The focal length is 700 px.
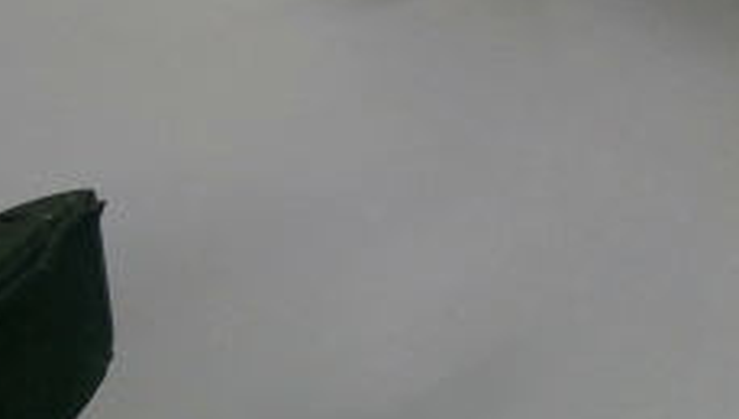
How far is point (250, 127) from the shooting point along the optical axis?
20.6cm

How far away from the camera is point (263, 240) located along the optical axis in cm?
17.7

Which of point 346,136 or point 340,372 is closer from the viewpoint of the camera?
point 340,372

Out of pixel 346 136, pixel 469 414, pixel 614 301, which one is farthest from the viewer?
pixel 346 136

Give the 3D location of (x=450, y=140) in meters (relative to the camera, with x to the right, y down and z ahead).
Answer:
(0.024, -0.021, 0.211)

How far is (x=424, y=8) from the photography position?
0.263 m

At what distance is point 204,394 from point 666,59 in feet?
0.666

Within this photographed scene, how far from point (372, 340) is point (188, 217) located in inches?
2.27

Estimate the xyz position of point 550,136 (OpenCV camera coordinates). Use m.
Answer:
(0.056, -0.023, 0.217)

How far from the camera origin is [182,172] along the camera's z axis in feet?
0.623

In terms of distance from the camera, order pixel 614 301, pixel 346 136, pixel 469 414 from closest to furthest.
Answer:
pixel 469 414, pixel 614 301, pixel 346 136

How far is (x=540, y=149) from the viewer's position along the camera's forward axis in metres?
0.212

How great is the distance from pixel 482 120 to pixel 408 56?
3.9 cm

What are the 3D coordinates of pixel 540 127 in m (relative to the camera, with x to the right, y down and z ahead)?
(0.054, -0.026, 0.220)

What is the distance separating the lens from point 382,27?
250mm

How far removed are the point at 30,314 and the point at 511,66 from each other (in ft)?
0.654

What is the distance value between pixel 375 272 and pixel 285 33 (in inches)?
4.19

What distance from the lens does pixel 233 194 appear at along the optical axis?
186 mm

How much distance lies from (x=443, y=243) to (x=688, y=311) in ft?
0.207

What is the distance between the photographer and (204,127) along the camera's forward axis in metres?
0.204

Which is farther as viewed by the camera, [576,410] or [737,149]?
[737,149]

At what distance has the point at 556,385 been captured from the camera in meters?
0.157

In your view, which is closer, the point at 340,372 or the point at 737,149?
the point at 340,372
